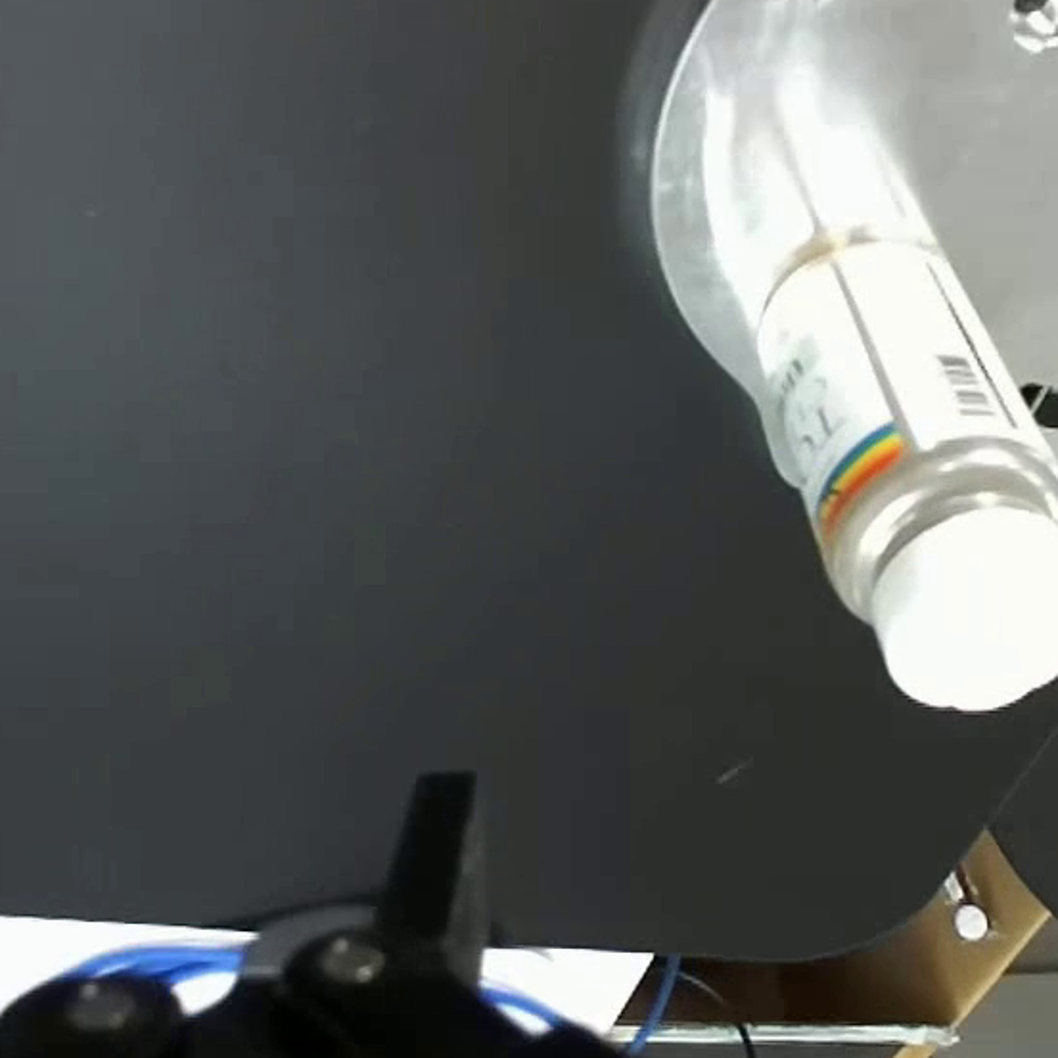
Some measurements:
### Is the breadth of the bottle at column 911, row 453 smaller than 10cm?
yep

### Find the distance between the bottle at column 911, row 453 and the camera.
The bottle at column 911, row 453 has a depth from the camera of 27.1cm.

